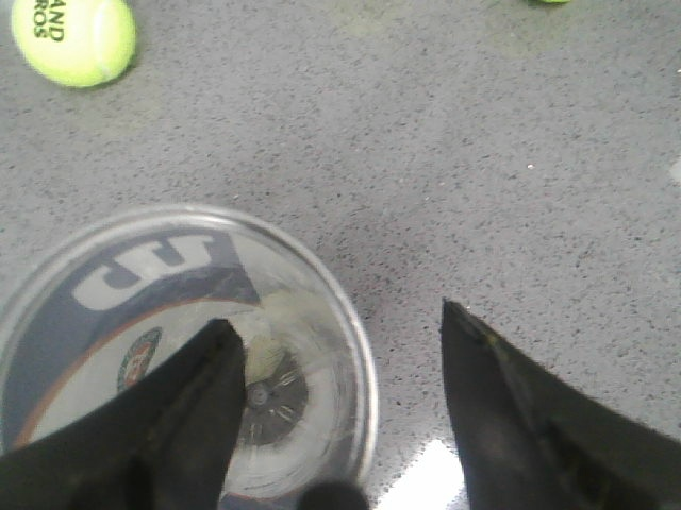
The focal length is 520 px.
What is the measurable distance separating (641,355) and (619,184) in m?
0.111

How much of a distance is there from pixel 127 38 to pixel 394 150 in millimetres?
183

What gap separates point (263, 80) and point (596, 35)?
245mm

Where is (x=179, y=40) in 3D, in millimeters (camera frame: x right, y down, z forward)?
(-114, -134, 369)

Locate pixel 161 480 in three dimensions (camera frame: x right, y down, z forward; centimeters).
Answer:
(-2.6, 3.7, 7.7)

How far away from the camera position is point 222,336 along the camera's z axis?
108 millimetres

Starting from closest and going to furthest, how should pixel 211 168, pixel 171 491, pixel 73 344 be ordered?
1. pixel 171 491
2. pixel 73 344
3. pixel 211 168

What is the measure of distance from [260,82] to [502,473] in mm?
320

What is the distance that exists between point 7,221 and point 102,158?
67 millimetres

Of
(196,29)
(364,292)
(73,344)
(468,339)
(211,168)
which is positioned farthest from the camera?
(196,29)

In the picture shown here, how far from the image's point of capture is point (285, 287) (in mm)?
222

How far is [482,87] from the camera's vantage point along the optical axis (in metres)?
0.368

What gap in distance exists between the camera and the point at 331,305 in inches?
6.07

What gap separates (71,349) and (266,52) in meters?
0.283

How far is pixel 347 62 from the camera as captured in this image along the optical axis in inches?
14.56

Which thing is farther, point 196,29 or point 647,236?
point 196,29

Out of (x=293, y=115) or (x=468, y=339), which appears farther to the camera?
(x=293, y=115)

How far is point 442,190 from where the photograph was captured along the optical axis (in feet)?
1.122

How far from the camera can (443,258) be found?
32.8 centimetres

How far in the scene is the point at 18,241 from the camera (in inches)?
12.60

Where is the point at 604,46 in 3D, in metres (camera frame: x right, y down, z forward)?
(0.192, -0.135, 0.383)

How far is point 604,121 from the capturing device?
0.363 metres

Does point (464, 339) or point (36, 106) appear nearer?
point (464, 339)
